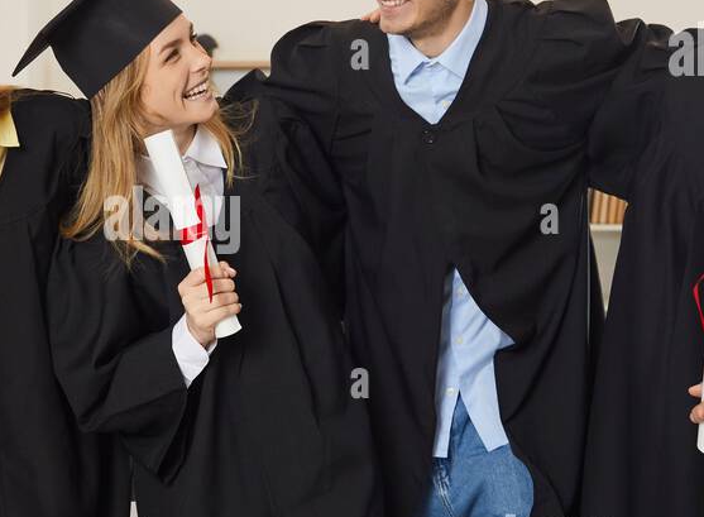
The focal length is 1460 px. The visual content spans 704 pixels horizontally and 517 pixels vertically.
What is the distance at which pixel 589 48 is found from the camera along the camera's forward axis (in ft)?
8.07

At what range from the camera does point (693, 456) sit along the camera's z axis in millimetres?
2305

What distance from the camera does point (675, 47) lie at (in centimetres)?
245

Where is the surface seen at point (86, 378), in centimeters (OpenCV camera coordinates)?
(-41, 19, 226)

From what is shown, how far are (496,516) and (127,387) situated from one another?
2.14ft

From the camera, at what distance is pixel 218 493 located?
7.60 feet

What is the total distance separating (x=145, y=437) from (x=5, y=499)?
0.24m

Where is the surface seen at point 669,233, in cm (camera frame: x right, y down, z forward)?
(49, -4, 235)

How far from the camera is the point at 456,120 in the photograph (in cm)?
243

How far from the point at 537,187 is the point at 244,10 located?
6.05 m

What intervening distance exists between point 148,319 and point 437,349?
47 centimetres

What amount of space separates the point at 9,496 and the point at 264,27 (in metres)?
6.29

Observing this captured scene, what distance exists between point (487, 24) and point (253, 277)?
59 centimetres

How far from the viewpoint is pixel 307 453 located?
7.53 ft

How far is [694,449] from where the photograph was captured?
2.31 m

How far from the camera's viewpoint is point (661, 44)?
2.51 metres

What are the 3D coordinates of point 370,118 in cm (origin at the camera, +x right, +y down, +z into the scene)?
(3, -23, 246)

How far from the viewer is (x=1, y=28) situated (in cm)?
739
